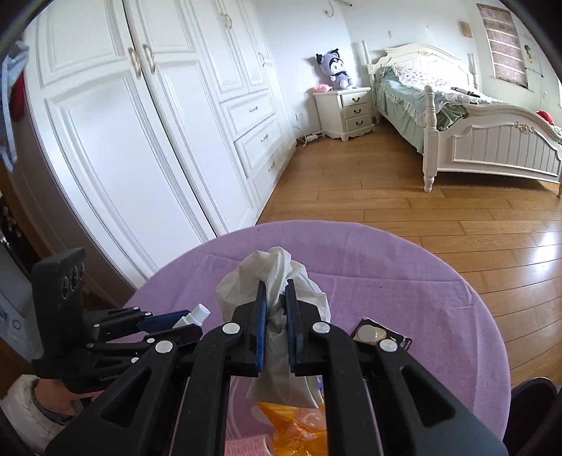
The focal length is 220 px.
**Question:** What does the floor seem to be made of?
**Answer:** Wooden planks

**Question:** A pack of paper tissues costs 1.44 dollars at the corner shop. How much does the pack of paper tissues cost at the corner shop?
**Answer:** The pack of paper tissues costs 1.44 dollars.

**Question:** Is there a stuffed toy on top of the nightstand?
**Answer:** Yes, there is.

**Question:** From the camera, how far is the crumpled white tissue @ (278,276), in millimeters? Reply in plain English.
**Answer:** The camera sees the crumpled white tissue @ (278,276) at a depth of 119 mm.

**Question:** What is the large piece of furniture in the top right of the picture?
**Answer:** A white bed

